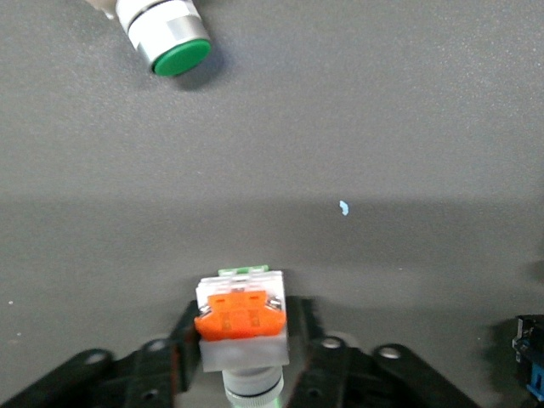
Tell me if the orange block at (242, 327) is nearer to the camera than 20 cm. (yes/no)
Yes
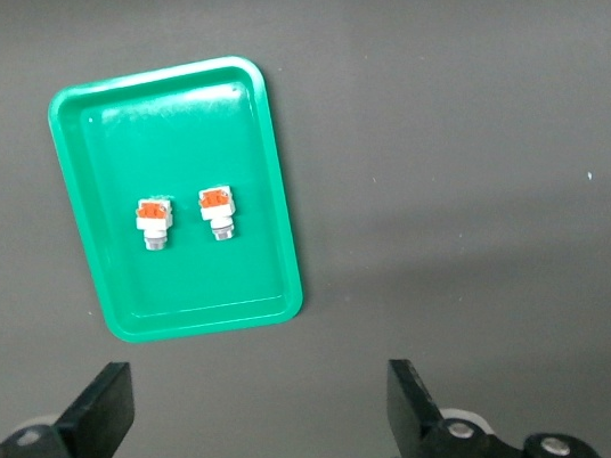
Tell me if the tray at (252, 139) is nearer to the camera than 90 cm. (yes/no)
Yes
